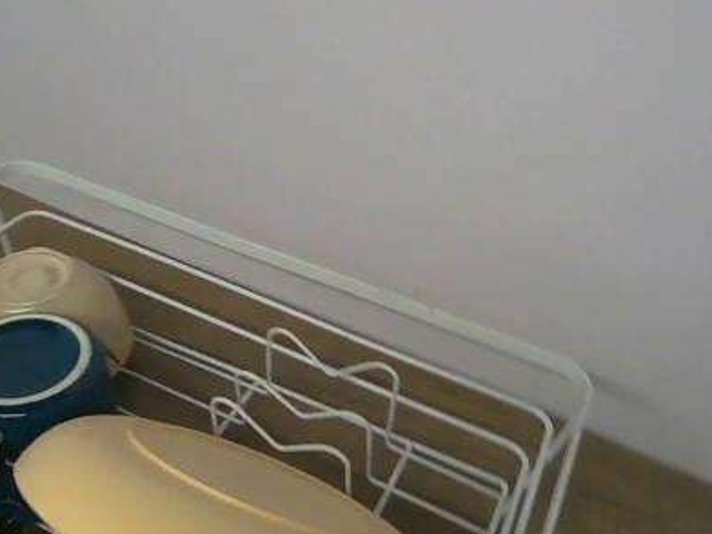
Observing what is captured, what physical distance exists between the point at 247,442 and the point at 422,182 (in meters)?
0.203

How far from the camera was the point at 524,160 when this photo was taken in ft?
1.426

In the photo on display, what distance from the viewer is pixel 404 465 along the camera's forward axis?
17.97 inches

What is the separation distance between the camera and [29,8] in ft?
1.739

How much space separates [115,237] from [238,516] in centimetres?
42.9

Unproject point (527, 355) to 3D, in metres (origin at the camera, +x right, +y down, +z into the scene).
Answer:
(0.092, 0.048, 0.396)

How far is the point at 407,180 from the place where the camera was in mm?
473

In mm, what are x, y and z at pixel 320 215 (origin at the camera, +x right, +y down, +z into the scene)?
(-26, -37, 516)

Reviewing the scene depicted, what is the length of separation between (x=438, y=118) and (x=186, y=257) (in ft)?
0.848

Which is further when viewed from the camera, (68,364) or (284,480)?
(68,364)

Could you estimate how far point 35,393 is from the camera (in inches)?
12.91

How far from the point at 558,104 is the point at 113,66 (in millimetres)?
319

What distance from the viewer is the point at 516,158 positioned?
436mm

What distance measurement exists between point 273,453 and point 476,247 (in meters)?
0.188

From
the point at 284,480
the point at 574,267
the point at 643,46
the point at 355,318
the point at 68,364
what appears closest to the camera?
the point at 284,480

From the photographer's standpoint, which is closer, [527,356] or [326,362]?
[527,356]

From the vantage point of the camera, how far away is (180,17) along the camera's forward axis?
0.480m

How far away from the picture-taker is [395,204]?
0.487 meters

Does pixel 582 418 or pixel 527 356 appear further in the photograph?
pixel 527 356

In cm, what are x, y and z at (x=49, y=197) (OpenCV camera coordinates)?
(-28.3, -6.6, 63.4)

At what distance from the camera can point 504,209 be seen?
45.6 centimetres

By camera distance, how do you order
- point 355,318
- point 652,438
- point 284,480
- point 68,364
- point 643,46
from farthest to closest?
point 355,318 > point 652,438 > point 643,46 > point 68,364 > point 284,480

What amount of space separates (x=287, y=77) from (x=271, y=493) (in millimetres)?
288
